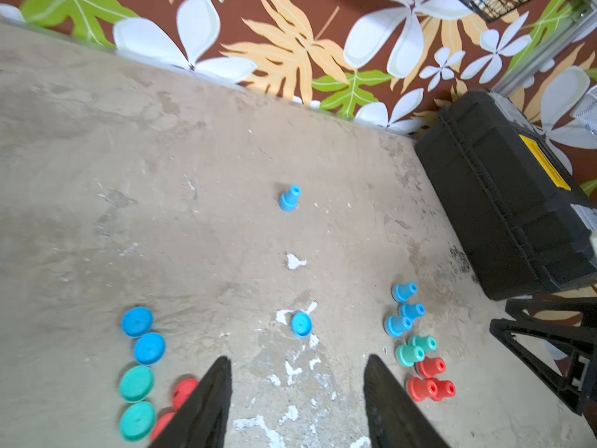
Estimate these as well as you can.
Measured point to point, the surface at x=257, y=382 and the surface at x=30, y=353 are 19 cm apart.
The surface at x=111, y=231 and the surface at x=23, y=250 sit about 7 cm from each other.
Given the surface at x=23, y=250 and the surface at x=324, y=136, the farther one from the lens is the surface at x=324, y=136.
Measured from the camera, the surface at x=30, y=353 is 21 cm away.
